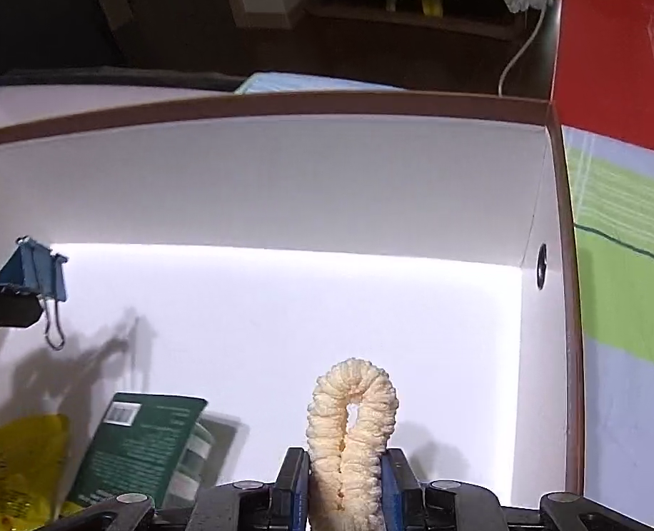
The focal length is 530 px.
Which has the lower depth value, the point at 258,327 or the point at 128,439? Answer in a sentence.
The point at 128,439 sits closer.

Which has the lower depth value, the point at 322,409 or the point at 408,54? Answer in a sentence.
The point at 322,409 sits closer.

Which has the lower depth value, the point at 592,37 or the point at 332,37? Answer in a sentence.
The point at 592,37 sits closer.

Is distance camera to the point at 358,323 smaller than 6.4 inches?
nope

